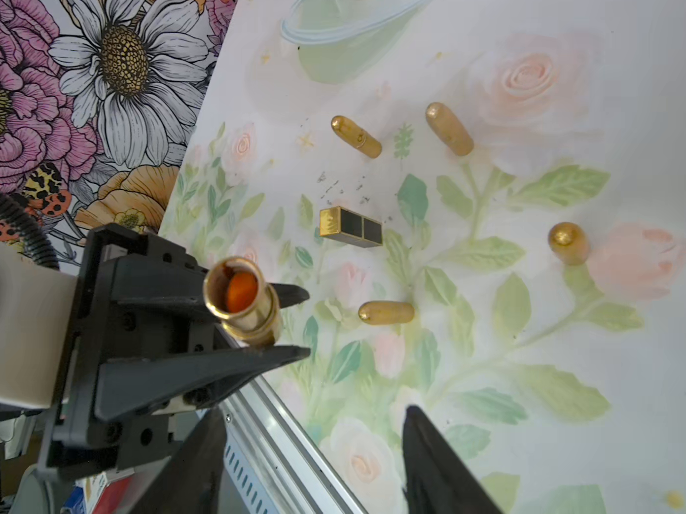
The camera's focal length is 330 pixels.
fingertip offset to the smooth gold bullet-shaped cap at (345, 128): 0.029 meters right, 0.029 meters up and 0.261 meters forward
